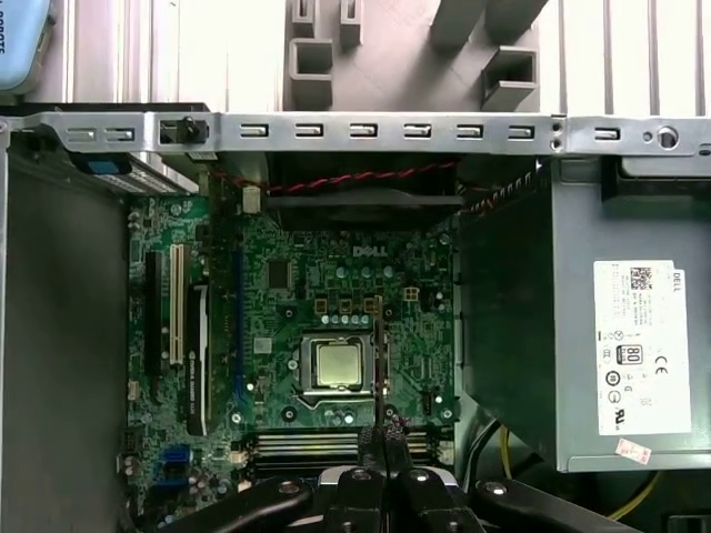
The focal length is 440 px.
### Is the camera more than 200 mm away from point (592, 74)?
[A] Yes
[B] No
[A] Yes

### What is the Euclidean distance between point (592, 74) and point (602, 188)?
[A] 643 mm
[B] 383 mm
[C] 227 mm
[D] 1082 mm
[C] 227 mm

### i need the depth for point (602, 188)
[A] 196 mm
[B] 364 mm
[A] 196 mm

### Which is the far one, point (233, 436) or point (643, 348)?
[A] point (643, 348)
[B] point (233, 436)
[B] point (233, 436)

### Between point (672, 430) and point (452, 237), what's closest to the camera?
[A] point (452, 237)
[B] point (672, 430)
[B] point (672, 430)

